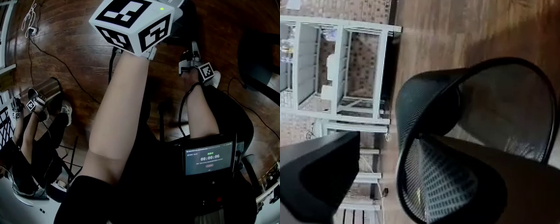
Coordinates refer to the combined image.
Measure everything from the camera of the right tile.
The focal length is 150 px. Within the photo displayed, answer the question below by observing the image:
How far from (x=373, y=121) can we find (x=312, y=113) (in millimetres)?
609

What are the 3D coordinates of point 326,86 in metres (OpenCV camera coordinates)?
(-0.907, -0.207, 1.237)

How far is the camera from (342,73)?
138.7cm

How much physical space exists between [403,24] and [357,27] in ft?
1.382

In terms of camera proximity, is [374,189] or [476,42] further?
[374,189]

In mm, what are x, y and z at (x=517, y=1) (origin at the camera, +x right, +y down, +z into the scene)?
(195, -186, 203)

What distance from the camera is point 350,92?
5.826 feet

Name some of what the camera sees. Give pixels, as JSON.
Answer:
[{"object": "black mesh wastebasket", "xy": [494, 116]}]

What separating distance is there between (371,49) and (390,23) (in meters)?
0.409

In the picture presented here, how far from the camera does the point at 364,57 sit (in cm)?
163.6

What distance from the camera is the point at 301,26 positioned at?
34.33 inches

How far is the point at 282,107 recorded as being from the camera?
1.100 metres

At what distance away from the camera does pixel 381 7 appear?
1419mm

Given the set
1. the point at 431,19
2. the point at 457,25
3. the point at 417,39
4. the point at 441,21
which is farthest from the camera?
the point at 417,39

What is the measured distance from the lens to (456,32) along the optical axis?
16.13 inches

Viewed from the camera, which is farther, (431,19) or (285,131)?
(285,131)

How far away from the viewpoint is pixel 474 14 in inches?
12.56

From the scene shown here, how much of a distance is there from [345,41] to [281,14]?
110.8cm
